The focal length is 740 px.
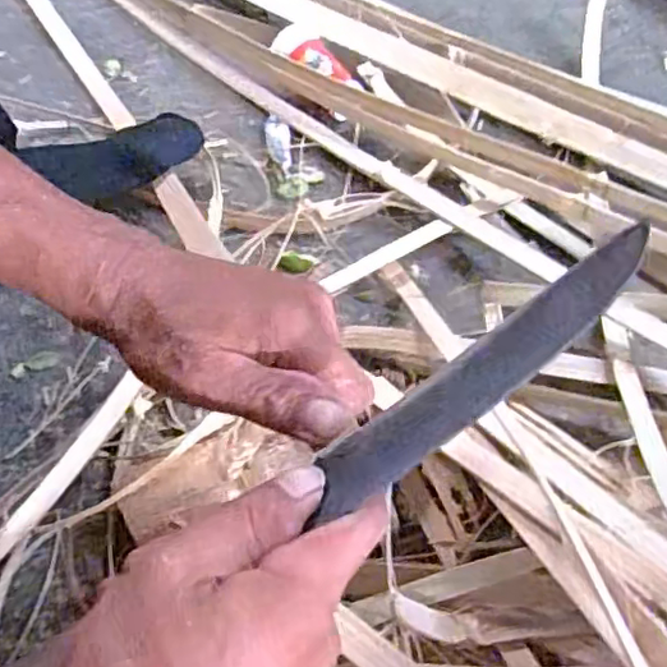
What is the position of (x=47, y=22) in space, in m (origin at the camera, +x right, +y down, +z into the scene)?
(-0.333, -0.364, 0.869)

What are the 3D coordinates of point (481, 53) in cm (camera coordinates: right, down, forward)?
(15.5, -29.5, 75.9)

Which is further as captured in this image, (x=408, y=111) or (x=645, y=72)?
(x=645, y=72)

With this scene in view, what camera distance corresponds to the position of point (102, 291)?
1.053 feet

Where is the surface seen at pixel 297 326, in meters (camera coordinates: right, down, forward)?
(-0.015, -0.003, 0.313)

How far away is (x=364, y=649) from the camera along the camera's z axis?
408mm

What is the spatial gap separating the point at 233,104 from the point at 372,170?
7.43 inches

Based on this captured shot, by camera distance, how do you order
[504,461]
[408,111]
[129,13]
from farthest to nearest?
[129,13]
[408,111]
[504,461]

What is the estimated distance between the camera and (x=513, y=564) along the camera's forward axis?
44.8cm

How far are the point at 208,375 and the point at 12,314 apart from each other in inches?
16.29

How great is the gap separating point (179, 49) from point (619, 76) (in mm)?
495

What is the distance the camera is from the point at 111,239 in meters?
0.33

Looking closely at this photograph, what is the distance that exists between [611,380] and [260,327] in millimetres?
350

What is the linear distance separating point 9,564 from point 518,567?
32.3 cm

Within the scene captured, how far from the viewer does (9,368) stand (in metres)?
0.61

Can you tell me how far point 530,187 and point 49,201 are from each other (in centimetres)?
43.8

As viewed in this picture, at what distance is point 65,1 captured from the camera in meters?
0.91

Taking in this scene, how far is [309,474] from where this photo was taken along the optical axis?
0.901 feet

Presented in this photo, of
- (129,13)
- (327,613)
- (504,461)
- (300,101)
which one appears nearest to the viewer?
(327,613)

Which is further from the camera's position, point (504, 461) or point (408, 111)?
point (408, 111)

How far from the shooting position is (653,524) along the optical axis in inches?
16.65

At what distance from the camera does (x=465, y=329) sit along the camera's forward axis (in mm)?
609
